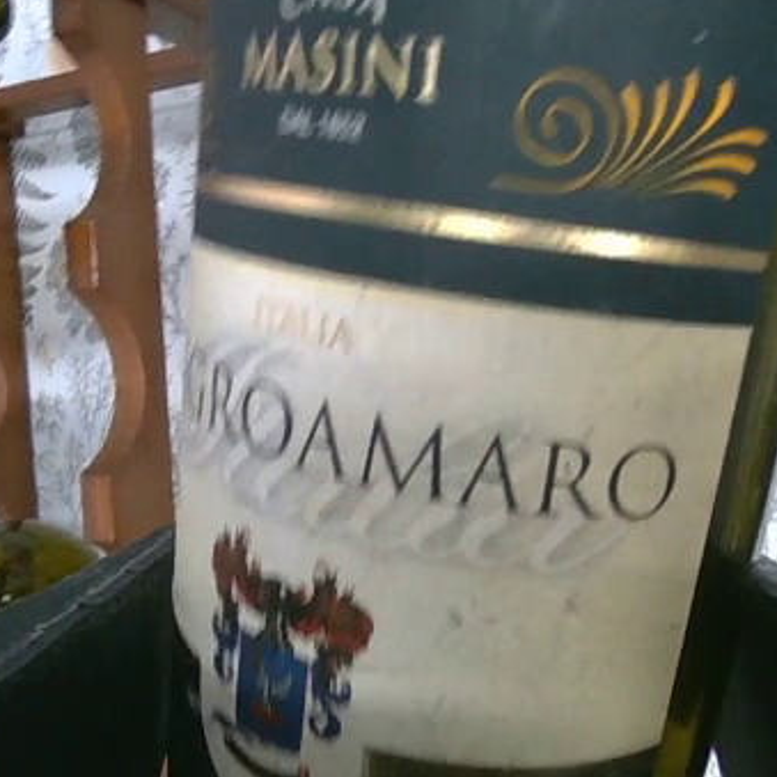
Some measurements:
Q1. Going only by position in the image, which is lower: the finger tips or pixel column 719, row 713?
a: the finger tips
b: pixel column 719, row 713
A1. b

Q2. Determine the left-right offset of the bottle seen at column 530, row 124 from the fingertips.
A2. Right: 9 mm

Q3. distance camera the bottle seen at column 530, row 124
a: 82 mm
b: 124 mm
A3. a

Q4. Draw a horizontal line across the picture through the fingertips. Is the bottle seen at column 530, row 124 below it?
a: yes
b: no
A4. b

